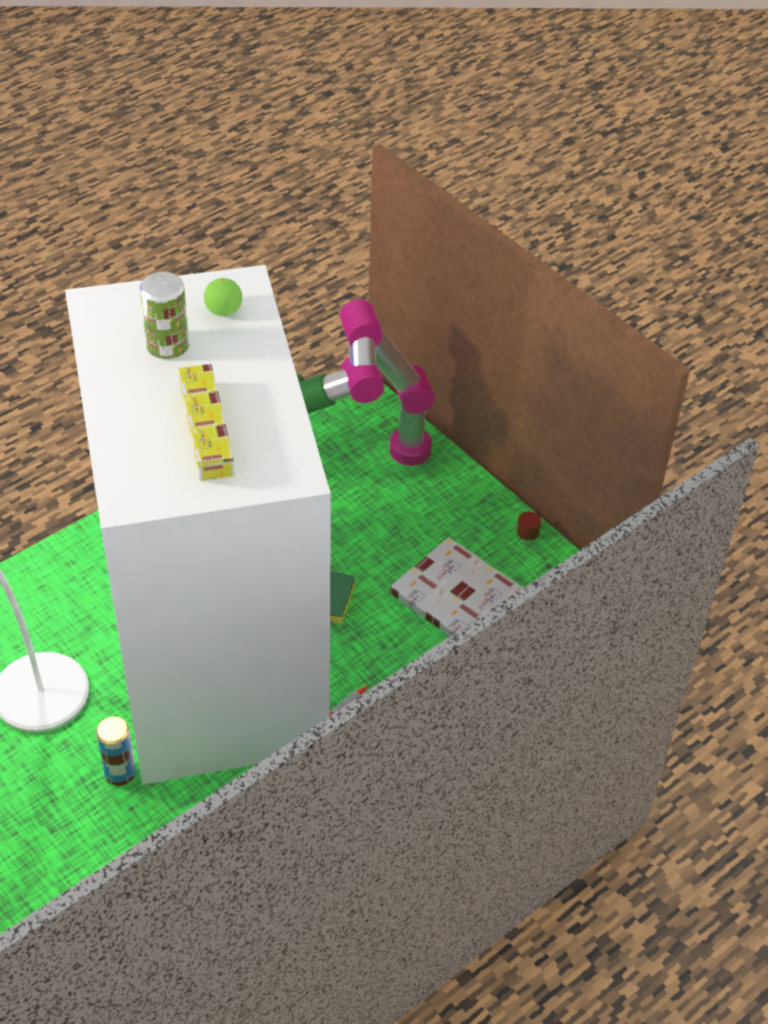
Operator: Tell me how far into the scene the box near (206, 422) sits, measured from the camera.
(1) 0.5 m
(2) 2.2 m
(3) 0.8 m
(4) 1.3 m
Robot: (2) 2.2 m
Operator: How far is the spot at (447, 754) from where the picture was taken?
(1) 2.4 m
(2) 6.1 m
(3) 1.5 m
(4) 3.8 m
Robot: (1) 2.4 m
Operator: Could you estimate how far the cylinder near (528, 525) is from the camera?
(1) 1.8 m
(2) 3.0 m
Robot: (2) 3.0 m
